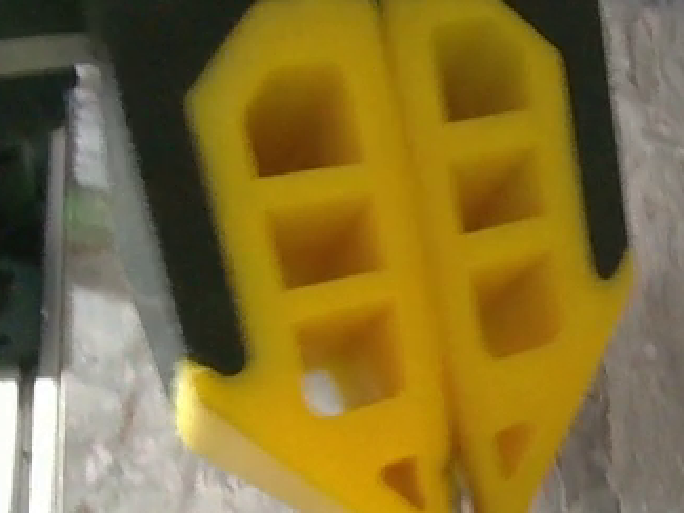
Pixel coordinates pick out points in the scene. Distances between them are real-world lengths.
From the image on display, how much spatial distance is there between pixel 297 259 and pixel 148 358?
388 millimetres

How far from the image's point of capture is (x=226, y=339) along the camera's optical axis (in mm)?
78

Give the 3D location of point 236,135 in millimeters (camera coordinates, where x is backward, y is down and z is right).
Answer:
(-78, -11, -9)

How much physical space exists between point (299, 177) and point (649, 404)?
484 mm

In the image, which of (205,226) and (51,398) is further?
(51,398)

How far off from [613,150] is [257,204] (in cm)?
4.1

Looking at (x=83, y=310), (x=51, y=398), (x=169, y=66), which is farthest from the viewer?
(x=83, y=310)

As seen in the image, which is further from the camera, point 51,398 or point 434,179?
point 51,398

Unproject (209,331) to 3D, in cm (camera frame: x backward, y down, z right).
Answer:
(-7.7, 0.7, -1.2)

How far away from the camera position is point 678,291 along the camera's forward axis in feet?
1.866

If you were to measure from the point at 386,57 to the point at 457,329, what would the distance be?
2.8 centimetres

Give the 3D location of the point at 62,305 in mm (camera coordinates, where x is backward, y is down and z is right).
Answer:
(-468, 28, -151)

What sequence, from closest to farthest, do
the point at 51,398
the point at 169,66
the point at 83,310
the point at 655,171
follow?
the point at 169,66 < the point at 51,398 < the point at 83,310 < the point at 655,171

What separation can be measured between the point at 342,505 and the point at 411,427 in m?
0.010

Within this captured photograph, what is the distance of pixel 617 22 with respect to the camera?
732 millimetres

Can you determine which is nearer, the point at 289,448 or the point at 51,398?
the point at 289,448

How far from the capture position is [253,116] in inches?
3.21

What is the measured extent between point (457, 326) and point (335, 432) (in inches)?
0.65

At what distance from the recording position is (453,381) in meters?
0.085

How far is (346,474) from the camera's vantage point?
0.268 ft

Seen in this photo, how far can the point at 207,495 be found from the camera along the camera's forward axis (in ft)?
1.386

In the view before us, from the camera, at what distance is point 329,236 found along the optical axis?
0.086 metres

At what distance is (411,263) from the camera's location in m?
0.084
